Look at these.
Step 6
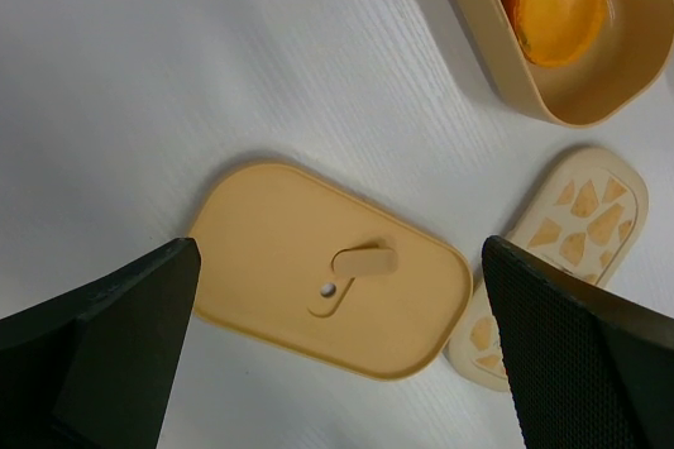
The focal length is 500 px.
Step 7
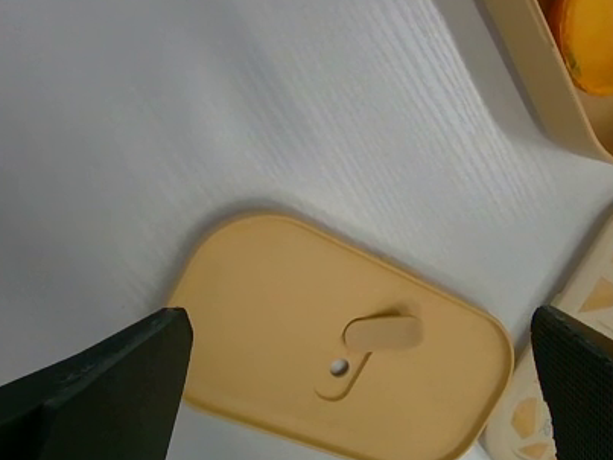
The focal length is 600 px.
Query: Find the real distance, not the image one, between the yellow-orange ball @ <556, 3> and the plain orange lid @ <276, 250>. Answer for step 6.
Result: About 20.7 cm
